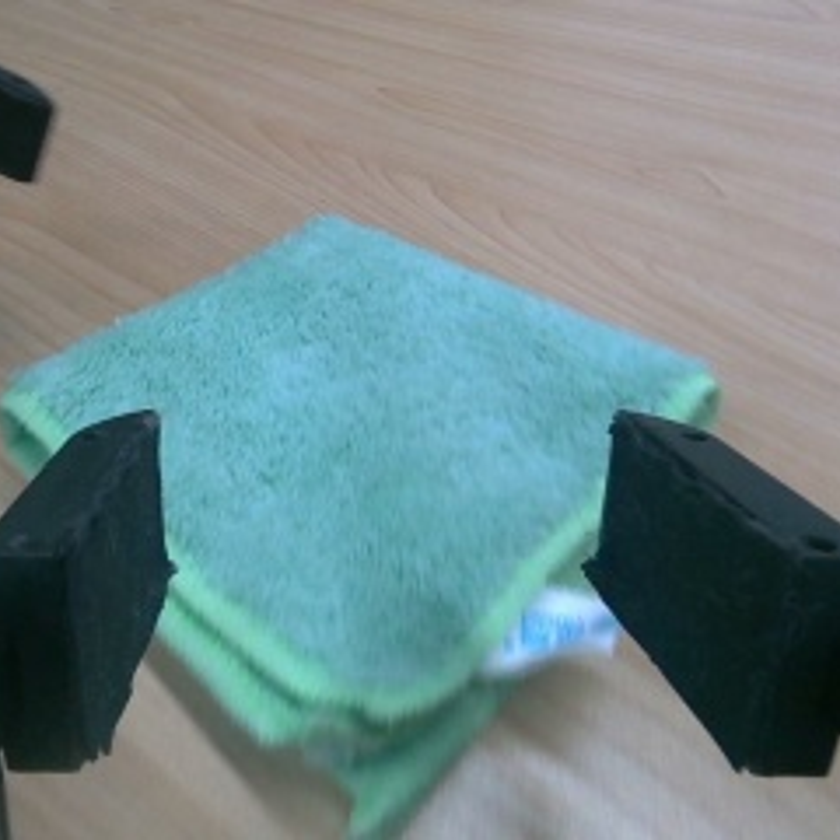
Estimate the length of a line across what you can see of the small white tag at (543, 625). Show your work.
Physical size ≈ 1.1 cm
Endpoints: (536, 596), (552, 660)
Apparent size = √((552 - 536)² + (660 - 596)²) = 66 px
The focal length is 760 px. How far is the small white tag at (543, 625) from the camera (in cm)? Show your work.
Depth = focal length × physical size / apparent size = 760 × 1.1 / 66 = 12.7 cm
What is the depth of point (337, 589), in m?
0.145
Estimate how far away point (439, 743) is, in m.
0.137
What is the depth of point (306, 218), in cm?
27.3
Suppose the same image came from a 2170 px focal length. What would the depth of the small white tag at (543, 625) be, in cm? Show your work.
Depth = focal length × physical size / apparent size = 2170 × 1.1 / 66 = 36.2 cm
